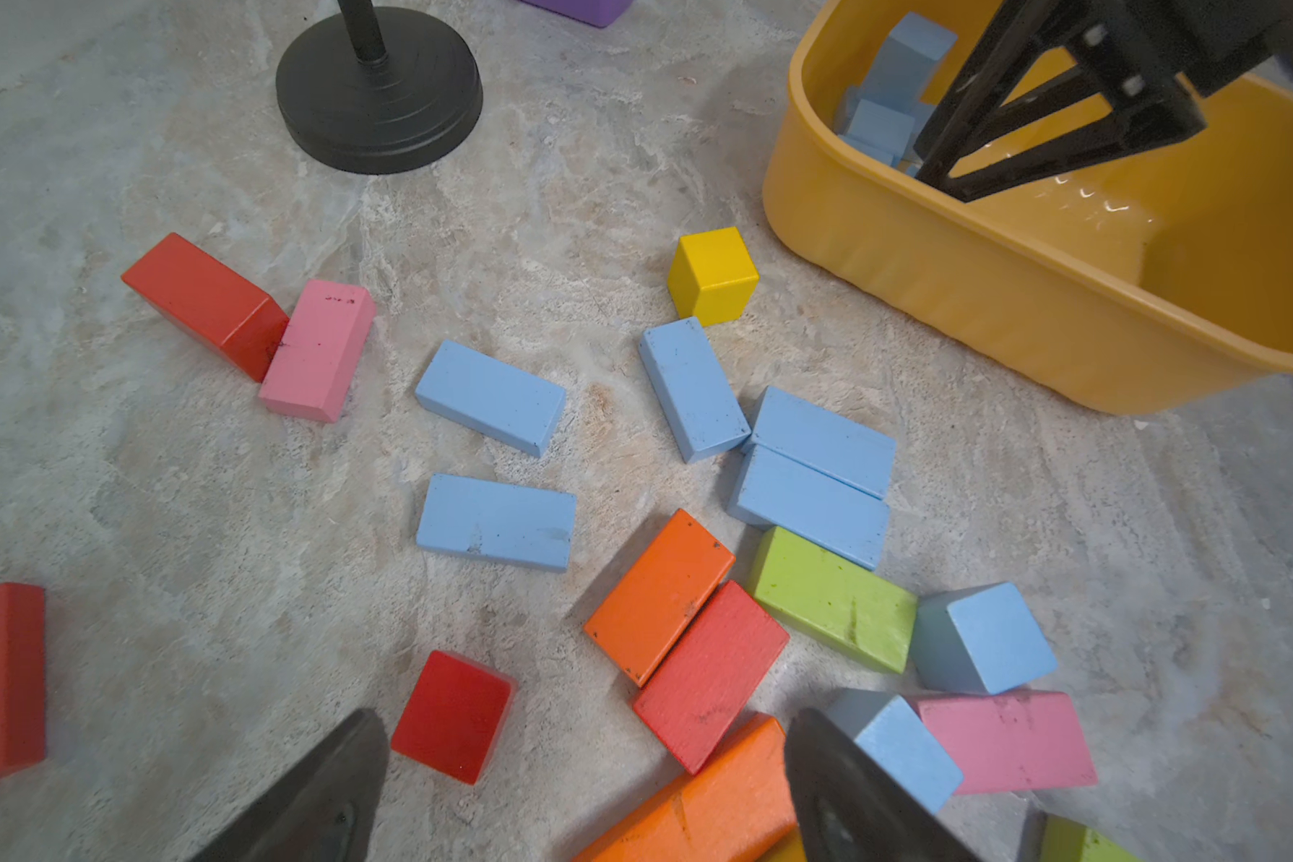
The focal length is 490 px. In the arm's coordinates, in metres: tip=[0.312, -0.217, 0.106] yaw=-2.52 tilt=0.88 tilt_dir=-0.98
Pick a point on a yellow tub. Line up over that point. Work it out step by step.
Yellow tub: pixel (1107, 294)
Where the gripper would land: (580, 697)
Offset right in the image ≈ 0.188 m
Offset up in the image ≈ 0.126 m
Image right, in the arm's axes = (cos(yaw), sin(yaw)) = (cos(-2.52), sin(-2.52)) = (-0.813, -0.582)
Image up, in the arm's axes = (-sin(yaw), cos(yaw)) = (0.582, -0.813)
Move = offset right * image right + offset up * image up = 0.188 * (-0.813, -0.582) + 0.126 * (0.582, -0.813) = (-0.080, -0.212) m
Target = tip + move = (0.312, -0.217) + (-0.080, -0.212) = (0.232, -0.429) m
Distance to move = sqrt((-0.080)^2 + (-0.212)^2) = 0.227 m
Lined up before moving (within 0.02 m)? 0.227 >= 0.02, so no
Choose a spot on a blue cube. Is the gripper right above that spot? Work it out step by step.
Blue cube: pixel (982, 649)
Where the gripper would land: (580, 697)
Offset right in the image ≈ 0.136 m
Offset up in the image ≈ 0.015 m
Image right, in the arm's axes = (cos(yaw), sin(yaw)) = (cos(-2.52), sin(-2.52)) = (-0.813, -0.582)
Image up, in the arm's axes = (-sin(yaw), cos(yaw)) = (0.582, -0.813)
Move = offset right * image right + offset up * image up = 0.136 * (-0.813, -0.582) + 0.015 * (0.582, -0.813) = (-0.102, -0.091) m
Target = tip + move = (0.312, -0.217) + (-0.102, -0.091) = (0.210, -0.308) m
Distance to move = sqrt((-0.102)^2 + (-0.091)^2) = 0.137 m
Lined up (within 0.02 m)? 0.137 >= 0.02, so no
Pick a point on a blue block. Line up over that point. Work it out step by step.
Blue block: pixel (472, 387)
Where the gripper would land: (580, 697)
Offset right in the image ≈ -0.047 m
Offset up in the image ≈ 0.110 m
Image right, in the arm's axes = (cos(yaw), sin(yaw)) = (cos(-2.52), sin(-2.52)) = (-0.813, -0.582)
Image up, in the arm's axes = (-sin(yaw), cos(yaw)) = (0.582, -0.813)
Move = offset right * image right + offset up * image up = -0.047 * (-0.813, -0.582) + 0.110 * (0.582, -0.813) = (0.102, -0.062) m
Target = tip + move = (0.312, -0.217) + (0.102, -0.062) = (0.414, -0.279) m
Distance to move = sqrt(0.102^2 + (-0.062)^2) = 0.119 m
Lined up before moving (within 0.02 m)? 0.119 >= 0.02, so no
